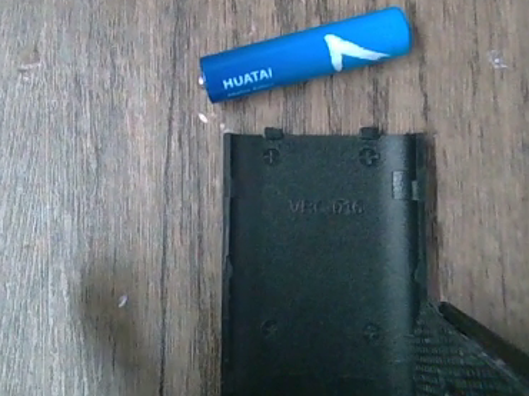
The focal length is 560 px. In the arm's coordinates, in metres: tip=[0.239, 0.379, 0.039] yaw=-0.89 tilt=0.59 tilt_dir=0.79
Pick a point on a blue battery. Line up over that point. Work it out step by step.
Blue battery: pixel (368, 39)
Spot straight below the gripper: (227, 317)
Error right in the image ~ 0.028 m
Error up in the image ~ 0.056 m
Image right, in the arm's axes = (cos(yaw), sin(yaw)) = (cos(-0.89), sin(-0.89)) = (0.629, -0.777)
Image up, in the arm's axes = (-sin(yaw), cos(yaw)) = (0.777, 0.629)
Move = error right * image right + error up * image up = 0.028 * (0.629, -0.777) + 0.056 * (0.777, 0.629) = (0.061, 0.013) m
Target = tip + move = (0.239, 0.379) + (0.061, 0.013) = (0.300, 0.392) m
Distance to move = sqrt(0.061**2 + 0.013**2) = 0.062 m
Lined up before moving (within 0.02 m)? 0.062 >= 0.02, so no
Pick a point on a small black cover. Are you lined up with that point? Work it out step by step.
Small black cover: pixel (323, 210)
Spot straight below the gripper: (227, 317)
Error right in the image ~ 0.020 m
Error up in the image ~ 0.021 m
Image right, in the arm's axes = (cos(yaw), sin(yaw)) = (cos(-0.89), sin(-0.89)) = (0.629, -0.777)
Image up, in the arm's axes = (-sin(yaw), cos(yaw)) = (0.777, 0.629)
Move = error right * image right + error up * image up = 0.020 * (0.629, -0.777) + 0.021 * (0.777, 0.629) = (0.029, -0.002) m
Target = tip + move = (0.239, 0.379) + (0.029, -0.002) = (0.268, 0.377) m
Distance to move = sqrt(0.029**2 + (-0.002)**2) = 0.029 m
Lined up (within 0.02 m)? 0.029 >= 0.02, so no
